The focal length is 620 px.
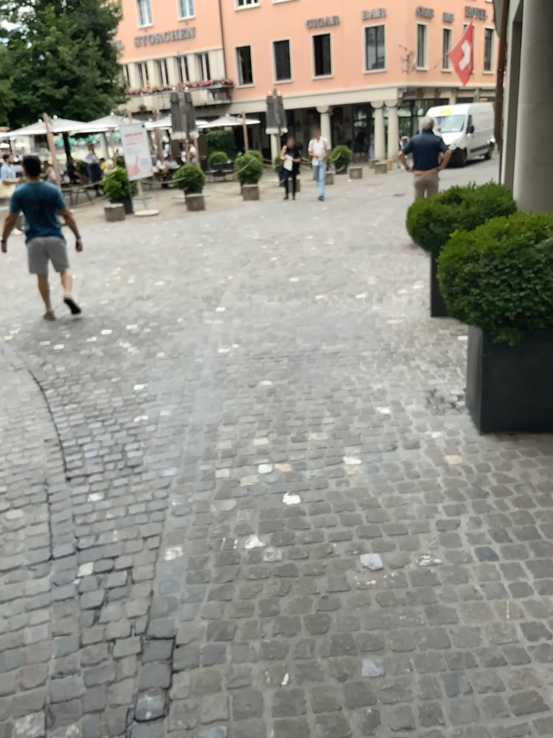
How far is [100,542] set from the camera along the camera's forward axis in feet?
9.04

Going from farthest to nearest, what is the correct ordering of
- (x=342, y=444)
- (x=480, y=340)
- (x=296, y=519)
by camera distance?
1. (x=342, y=444)
2. (x=480, y=340)
3. (x=296, y=519)

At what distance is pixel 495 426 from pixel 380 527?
1067mm

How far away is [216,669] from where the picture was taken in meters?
2.00

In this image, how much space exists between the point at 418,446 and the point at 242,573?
4.39ft

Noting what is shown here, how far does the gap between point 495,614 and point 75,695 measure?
142 centimetres

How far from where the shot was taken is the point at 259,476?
10.6 ft

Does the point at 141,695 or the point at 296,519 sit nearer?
the point at 141,695

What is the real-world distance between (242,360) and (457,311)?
213 centimetres

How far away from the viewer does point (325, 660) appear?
6.54 ft

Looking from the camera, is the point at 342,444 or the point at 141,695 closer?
the point at 141,695

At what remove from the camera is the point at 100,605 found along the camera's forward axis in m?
2.35

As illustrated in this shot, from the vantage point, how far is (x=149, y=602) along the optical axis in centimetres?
234

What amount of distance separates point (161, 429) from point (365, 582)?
1888mm

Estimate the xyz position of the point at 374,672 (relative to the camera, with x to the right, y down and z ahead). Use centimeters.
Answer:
(31, 97, 193)

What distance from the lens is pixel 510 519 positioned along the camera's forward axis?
2629 millimetres

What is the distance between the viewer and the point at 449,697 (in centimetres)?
182

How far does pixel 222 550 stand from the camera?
2.62 metres

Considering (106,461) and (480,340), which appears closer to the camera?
(480,340)

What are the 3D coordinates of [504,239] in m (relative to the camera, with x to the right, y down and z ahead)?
(1.17, -0.62, 3.17)

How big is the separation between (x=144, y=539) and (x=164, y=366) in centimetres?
237

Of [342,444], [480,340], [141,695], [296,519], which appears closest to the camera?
[141,695]

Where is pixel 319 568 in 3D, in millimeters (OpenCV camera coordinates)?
(177, 822, 2455)
